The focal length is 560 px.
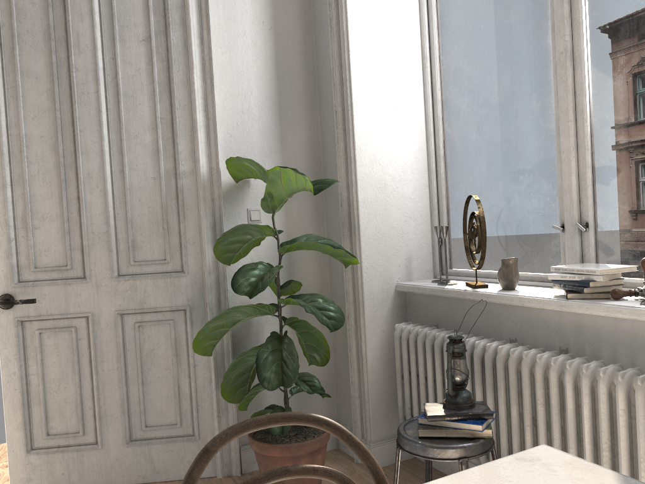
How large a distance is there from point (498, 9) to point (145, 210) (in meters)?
1.97

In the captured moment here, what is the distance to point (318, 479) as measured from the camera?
2.59 metres

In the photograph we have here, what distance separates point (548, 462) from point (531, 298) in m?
1.17

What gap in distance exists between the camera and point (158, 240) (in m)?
2.87

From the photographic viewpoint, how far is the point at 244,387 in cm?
279

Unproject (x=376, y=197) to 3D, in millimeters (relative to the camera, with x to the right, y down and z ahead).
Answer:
(281, -256, 2909)

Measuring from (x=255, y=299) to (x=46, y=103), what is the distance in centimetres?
144

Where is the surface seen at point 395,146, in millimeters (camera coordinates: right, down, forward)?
(386, -532, 2963)

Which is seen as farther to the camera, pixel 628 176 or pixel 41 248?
pixel 41 248

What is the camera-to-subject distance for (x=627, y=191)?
211 centimetres

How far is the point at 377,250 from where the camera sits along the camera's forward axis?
2.91 meters

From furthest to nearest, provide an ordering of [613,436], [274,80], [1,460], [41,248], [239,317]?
[1,460]
[274,80]
[41,248]
[239,317]
[613,436]

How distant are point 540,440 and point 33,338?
241cm

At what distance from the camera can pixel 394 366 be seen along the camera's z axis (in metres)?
2.96

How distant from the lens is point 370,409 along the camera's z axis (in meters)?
2.89

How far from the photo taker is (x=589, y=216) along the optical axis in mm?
2236

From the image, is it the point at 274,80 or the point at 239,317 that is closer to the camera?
the point at 239,317

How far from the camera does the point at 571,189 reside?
2268 millimetres

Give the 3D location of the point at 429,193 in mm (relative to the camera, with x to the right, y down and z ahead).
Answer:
(586, -295, 3068)

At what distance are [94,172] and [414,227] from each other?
1684mm

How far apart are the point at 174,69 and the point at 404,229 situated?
4.74ft

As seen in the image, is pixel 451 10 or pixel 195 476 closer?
pixel 195 476

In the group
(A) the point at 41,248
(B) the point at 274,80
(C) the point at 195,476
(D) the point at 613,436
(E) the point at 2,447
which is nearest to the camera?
(C) the point at 195,476
